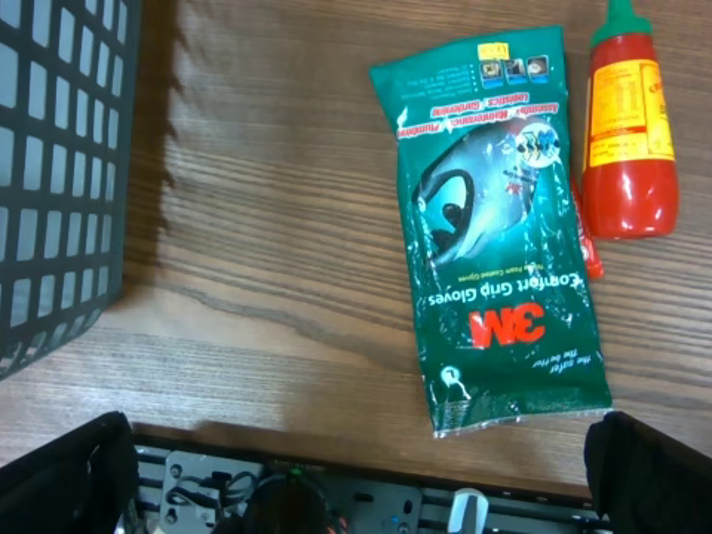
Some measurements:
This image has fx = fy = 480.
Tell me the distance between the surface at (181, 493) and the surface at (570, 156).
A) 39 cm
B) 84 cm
A) 39 cm
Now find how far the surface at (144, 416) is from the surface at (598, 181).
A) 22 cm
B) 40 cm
B) 40 cm
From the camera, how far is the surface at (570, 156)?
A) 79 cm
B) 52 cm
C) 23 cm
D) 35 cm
D) 35 cm
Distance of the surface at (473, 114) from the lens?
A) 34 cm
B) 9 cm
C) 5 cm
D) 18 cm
A) 34 cm
